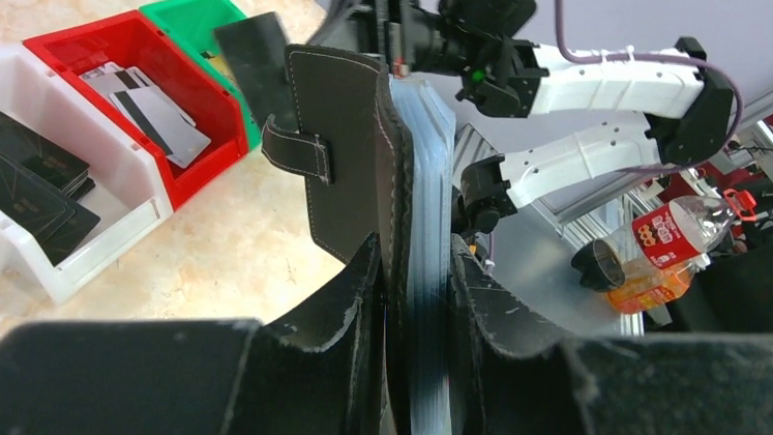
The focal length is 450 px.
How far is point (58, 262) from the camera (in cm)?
36.7
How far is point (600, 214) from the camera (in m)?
1.16
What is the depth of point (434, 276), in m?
0.10
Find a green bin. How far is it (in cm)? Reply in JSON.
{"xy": [200, 10], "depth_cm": 54.4}
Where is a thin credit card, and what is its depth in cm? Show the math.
Pixel: (1, 132)
Edges: (18, 162), (35, 133)
Apparent size = √((35 - 18)² + (162 - 133)²) = 34 px
Actual size ≈ 3.0 cm
Depth = focal length · actual size / apparent size = 450 · 3.0 / 34 = 39.7 cm
